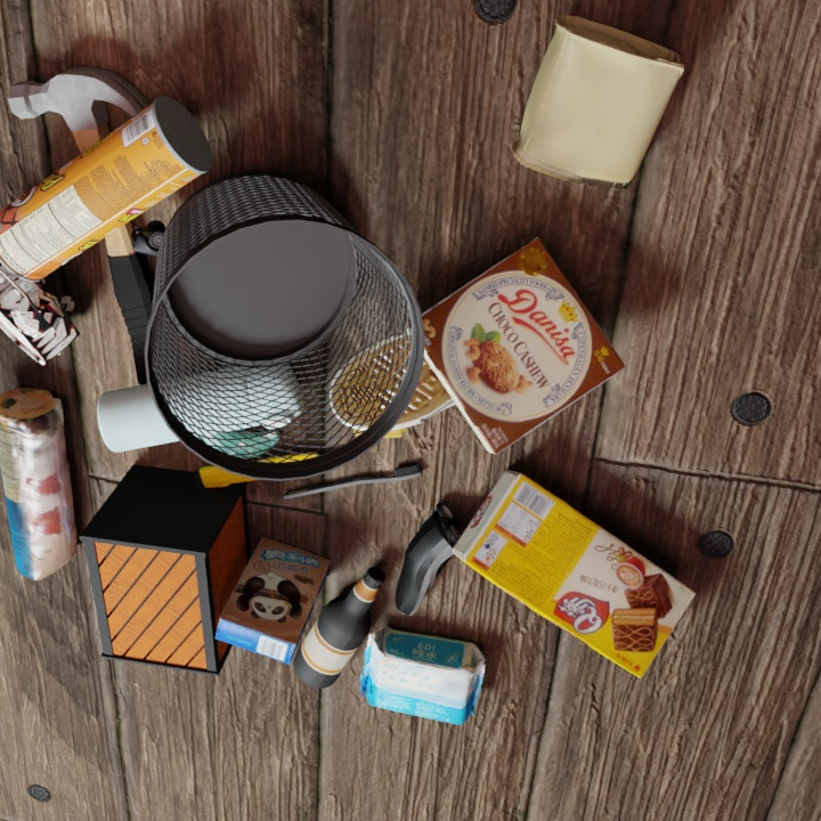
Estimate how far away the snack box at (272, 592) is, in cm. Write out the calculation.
Edges: (292, 546), (254, 653)
True size across the line of sight ~ 12.7 cm
Size in the image = sqrt((292 - 254)**2 + (653 - 546)**2) = 114 px
Focal length ~ 1050 px
Distance from the camera = focal length * true size / size in the image = 1050 * 12.7 / 114 = 117.0 cm
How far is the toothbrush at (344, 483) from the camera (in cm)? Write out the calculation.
Edges: (284, 498), (422, 467)
True size across the line of sight ~ 15.7 cm
Size in the image = sqrt((422 - 284)**2 + (498 - 467)**2) = 141 px
Distance from the camera = focal length * true size / size in the image = 1050 * 15.7 / 141 = 116.9 cm
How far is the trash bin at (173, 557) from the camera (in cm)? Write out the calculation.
Edges: (162, 469), (162, 665)
True size across the line of sight ~ 22.3 cm
Size in the image = 665 - 469 = 196 px
Distance from the camera = focal length * true size / size in the image = 1050 * 22.3 / 196 = 119.5 cm
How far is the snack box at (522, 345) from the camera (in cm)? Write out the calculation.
Edges: (445, 392), (582, 301)
True size across the line of sight ~ 15.0 cm
Size in the image = sqrt((582 - 445)**2 + (392 - 301)**2) = 164 px
Distance from the camera = focal length * true size / size in the image = 1050 * 15.0 / 164 = 96.0 cm
